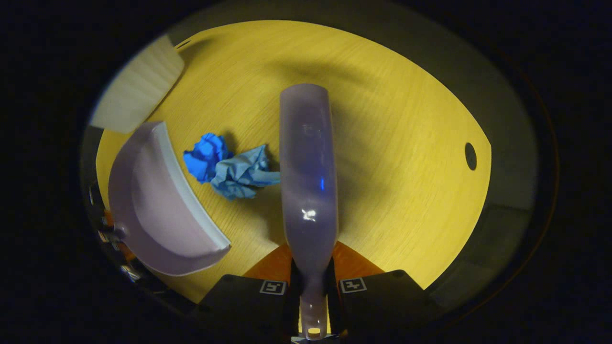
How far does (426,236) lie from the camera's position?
0.425 feet

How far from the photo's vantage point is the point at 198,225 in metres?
0.13

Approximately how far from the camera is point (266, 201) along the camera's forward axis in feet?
0.44

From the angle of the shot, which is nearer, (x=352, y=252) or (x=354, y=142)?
(x=352, y=252)

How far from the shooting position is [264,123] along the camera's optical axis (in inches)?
5.26

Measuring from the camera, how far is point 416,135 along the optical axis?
0.13 meters

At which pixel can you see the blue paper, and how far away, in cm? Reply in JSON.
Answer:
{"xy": [229, 167], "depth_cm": 11.4}

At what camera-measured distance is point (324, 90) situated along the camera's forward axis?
0.09 m

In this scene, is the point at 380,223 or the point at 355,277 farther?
the point at 380,223

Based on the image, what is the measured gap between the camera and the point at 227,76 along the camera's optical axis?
132 millimetres

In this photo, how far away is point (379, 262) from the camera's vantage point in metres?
0.13

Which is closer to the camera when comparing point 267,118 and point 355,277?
point 355,277

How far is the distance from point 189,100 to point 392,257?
0.33 meters

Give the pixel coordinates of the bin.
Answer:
(138, 86)

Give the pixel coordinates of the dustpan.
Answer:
(158, 205)

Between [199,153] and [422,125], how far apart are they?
24.0 centimetres

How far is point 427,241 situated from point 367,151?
15.4 cm

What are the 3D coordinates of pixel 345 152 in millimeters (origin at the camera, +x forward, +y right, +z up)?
(133, 35, 24)

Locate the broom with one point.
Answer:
[308,167]

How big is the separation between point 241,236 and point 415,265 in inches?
8.67

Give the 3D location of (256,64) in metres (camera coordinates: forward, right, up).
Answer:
(0.133, -0.062, 0.156)
